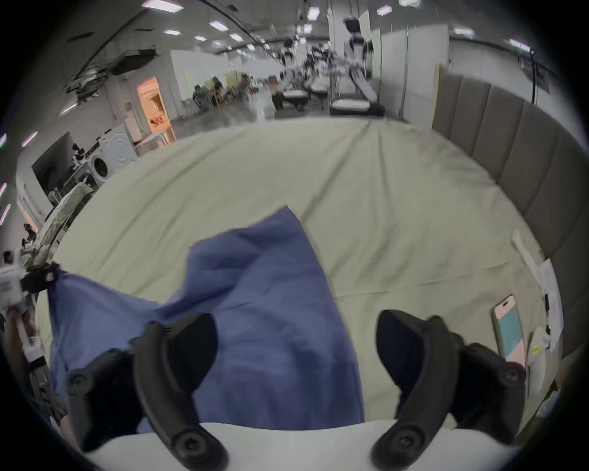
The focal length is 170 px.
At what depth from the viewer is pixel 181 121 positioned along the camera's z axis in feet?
15.748

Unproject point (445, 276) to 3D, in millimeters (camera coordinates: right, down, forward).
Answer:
(194, 52, 165)

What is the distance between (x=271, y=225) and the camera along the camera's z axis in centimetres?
22.7

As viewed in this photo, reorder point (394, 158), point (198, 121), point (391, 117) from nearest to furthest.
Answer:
point (394, 158) < point (391, 117) < point (198, 121)

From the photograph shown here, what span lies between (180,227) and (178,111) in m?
7.678

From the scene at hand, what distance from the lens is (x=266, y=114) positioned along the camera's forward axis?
9.561ft

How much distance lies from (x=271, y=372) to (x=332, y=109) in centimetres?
252.5

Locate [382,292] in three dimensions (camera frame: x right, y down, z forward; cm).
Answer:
(9.5, 6.1, 16.7)

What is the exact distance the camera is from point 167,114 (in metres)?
4.580

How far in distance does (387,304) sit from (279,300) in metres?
0.113

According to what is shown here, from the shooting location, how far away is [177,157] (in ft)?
1.676

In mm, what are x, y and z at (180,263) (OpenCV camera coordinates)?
(-159, 39, 210)

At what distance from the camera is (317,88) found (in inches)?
134.16

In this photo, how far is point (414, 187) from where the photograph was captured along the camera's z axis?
0.923 ft

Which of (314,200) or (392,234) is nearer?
(392,234)

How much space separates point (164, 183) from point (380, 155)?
57.7 centimetres

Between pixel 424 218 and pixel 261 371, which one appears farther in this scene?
pixel 424 218

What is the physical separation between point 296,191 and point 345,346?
0.238 meters

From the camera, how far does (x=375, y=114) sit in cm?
166.7

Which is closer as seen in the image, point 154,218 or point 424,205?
point 424,205

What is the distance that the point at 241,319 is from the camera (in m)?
0.153

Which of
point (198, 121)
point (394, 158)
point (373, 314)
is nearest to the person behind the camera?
point (373, 314)

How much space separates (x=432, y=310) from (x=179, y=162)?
0.710 meters
